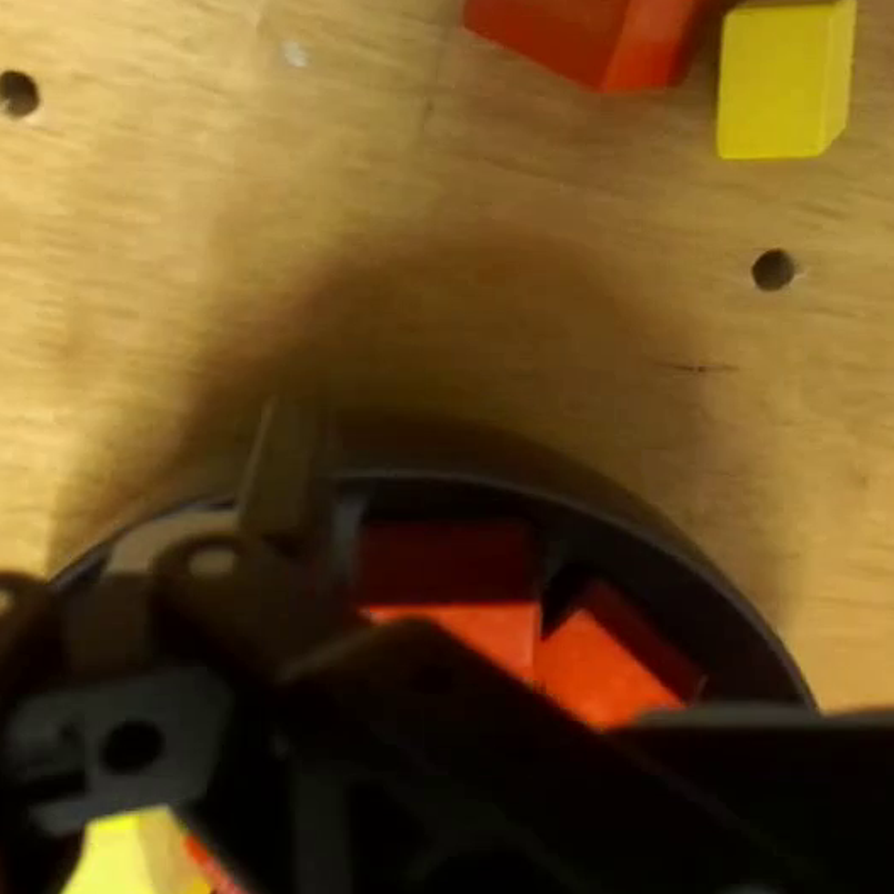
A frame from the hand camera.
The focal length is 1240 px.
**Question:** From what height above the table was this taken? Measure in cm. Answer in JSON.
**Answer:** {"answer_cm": 24.9}

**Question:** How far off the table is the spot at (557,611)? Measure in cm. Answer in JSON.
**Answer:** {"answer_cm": 2.6}

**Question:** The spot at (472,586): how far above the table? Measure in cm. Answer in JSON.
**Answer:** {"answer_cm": 3.3}

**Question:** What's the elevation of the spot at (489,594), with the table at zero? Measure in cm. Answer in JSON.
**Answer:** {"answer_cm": 3.6}

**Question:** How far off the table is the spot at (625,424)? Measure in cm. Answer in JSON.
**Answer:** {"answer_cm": 0.0}

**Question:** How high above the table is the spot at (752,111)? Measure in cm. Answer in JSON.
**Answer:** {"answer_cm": 1.9}

